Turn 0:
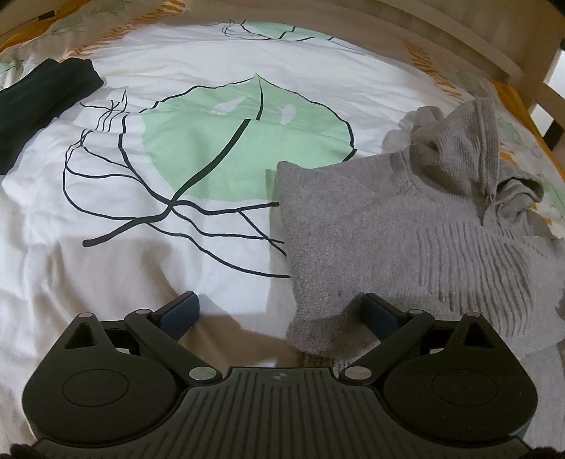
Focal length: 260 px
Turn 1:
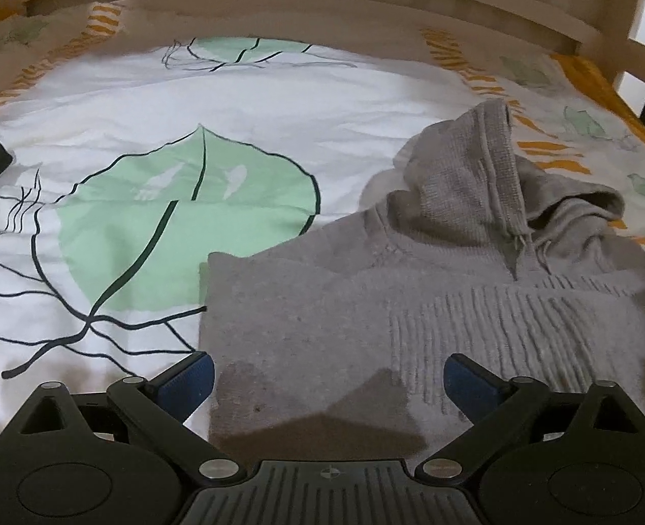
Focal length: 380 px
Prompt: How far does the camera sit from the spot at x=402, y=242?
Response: Around 0.233 m.

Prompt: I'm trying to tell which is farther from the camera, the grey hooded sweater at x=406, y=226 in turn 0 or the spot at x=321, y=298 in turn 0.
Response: The grey hooded sweater at x=406, y=226 in turn 0, it's more distant.

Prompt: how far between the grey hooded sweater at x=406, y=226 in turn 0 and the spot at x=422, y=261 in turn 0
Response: Looks like 0.027 m.

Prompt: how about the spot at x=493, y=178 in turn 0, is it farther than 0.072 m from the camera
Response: yes

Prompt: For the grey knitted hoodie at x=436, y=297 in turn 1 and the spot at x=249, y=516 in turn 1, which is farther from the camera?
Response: the grey knitted hoodie at x=436, y=297 in turn 1

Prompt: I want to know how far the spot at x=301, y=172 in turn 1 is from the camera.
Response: Depth: 0.326 m.

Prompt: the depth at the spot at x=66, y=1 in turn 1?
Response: It's about 0.681 m away.

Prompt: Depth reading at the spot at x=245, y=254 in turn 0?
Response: Somewhere near 0.159 m.

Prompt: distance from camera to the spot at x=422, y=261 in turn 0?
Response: The depth is 0.154 m.

